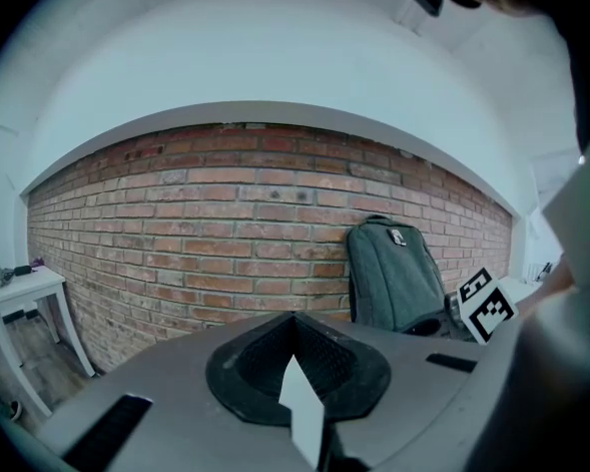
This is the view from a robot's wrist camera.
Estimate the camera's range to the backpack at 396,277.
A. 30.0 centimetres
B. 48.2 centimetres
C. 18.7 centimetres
A. 30.0 centimetres
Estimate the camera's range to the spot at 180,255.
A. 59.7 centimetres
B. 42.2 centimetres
B. 42.2 centimetres
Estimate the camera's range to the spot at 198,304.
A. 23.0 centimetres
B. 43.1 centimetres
B. 43.1 centimetres
